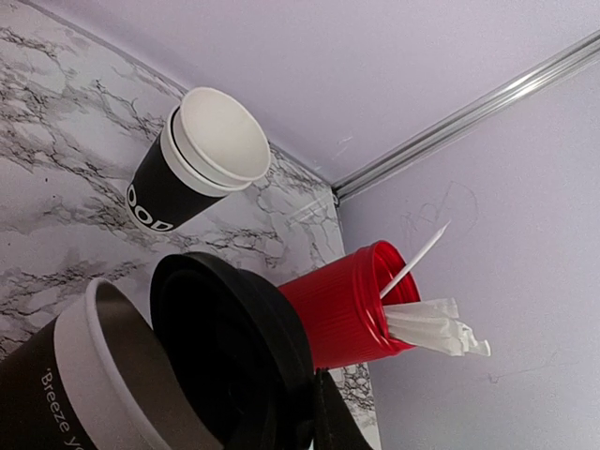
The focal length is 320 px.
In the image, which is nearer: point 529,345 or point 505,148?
point 529,345

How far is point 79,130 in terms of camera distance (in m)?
0.266

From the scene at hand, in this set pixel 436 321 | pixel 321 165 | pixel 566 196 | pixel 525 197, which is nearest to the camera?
pixel 436 321

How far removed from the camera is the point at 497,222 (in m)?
0.464

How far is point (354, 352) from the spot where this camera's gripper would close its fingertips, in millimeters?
188

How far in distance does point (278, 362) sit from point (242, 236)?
30.9 cm

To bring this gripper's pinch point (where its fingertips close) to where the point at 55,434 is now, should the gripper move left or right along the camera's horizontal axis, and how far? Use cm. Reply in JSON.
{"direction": "left", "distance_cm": 8.1}

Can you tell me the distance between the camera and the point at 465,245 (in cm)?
49.3

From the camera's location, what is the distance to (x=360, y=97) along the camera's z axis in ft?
1.683

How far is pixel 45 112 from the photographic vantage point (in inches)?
9.42

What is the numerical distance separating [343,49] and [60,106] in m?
0.384

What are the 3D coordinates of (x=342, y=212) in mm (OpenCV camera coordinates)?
(110, -21, 699)

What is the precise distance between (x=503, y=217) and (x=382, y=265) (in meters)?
0.302

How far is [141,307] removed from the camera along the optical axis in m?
0.247

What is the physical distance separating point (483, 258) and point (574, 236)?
160mm

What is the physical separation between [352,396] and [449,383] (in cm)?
16.3

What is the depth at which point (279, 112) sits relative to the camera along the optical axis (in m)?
0.523

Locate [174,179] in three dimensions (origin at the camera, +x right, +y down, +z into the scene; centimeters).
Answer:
(-8.5, -3.1, 22.3)

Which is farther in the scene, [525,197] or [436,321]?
[525,197]

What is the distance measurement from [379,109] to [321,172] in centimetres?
18.6

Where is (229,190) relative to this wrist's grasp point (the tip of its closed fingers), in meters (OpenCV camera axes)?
(-0.047, -0.075, 0.139)

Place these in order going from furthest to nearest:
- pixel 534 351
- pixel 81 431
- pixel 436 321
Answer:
pixel 534 351, pixel 436 321, pixel 81 431

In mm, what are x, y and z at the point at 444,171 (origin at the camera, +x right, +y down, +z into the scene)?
(291, -97, 566)

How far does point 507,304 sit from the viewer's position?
1.344ft

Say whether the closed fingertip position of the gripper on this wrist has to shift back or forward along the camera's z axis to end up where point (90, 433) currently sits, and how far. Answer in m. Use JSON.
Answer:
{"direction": "back", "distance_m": 0.021}

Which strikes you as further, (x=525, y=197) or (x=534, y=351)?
(x=525, y=197)

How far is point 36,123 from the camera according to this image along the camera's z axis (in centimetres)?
22.8
